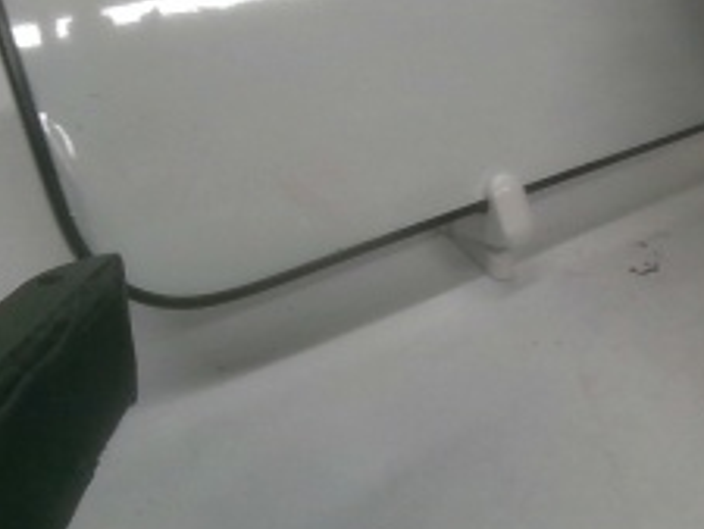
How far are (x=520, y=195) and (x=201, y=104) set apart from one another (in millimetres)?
102

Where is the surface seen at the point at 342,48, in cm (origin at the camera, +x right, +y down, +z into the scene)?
(-0.3, -6.1, 18.8)

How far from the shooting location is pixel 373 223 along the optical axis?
0.635 feet

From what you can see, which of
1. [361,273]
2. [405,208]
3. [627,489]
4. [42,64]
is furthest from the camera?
[361,273]

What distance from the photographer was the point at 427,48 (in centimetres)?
20.1

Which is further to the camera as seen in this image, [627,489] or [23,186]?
[23,186]

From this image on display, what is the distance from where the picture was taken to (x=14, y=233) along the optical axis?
0.22 meters

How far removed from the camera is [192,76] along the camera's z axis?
170 millimetres

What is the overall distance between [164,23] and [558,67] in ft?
0.42

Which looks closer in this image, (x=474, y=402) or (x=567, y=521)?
(x=567, y=521)

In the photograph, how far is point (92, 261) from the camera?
8.8 cm

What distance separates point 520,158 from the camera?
0.22m

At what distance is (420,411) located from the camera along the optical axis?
7.36 inches

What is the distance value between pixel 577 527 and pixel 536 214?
12.0cm

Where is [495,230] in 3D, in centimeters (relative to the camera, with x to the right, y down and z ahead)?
(4.5, -1.1, 21.2)

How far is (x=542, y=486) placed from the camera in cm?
17.4

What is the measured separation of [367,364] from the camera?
0.646 ft

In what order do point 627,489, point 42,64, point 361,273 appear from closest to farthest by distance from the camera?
point 42,64 < point 627,489 < point 361,273

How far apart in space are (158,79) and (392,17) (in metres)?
0.07

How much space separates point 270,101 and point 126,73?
37 millimetres

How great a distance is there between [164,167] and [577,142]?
0.14 meters

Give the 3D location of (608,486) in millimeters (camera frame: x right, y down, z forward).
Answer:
(66, 57, 176)

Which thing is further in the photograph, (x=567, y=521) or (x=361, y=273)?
(x=361, y=273)
